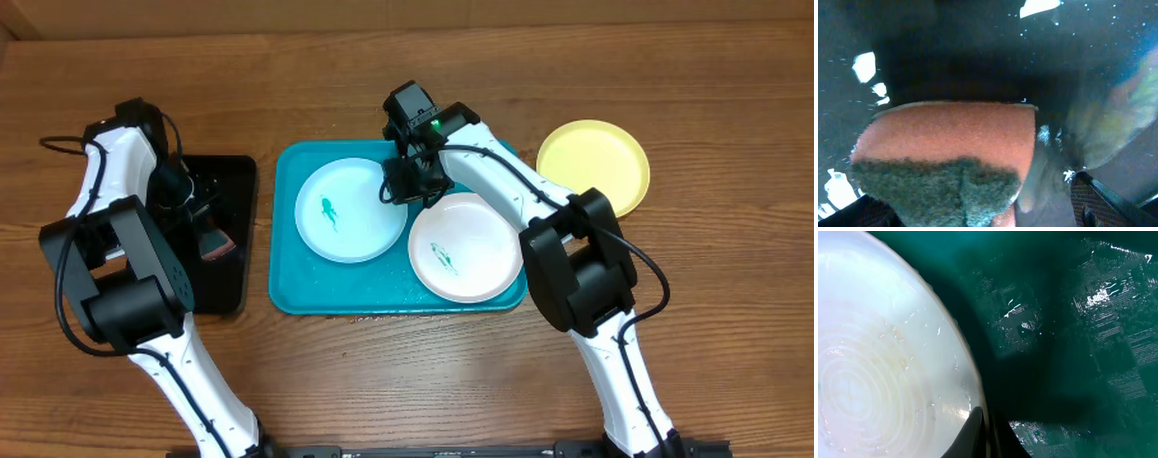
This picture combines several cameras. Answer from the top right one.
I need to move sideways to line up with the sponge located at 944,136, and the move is 1.3 centimeters left.
